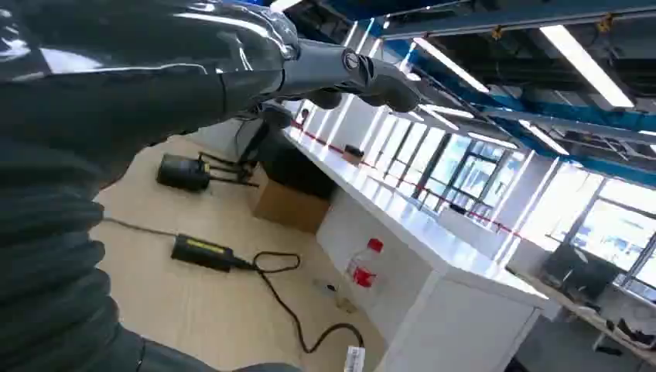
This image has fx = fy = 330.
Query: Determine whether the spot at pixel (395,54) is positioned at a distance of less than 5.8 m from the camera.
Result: Yep.
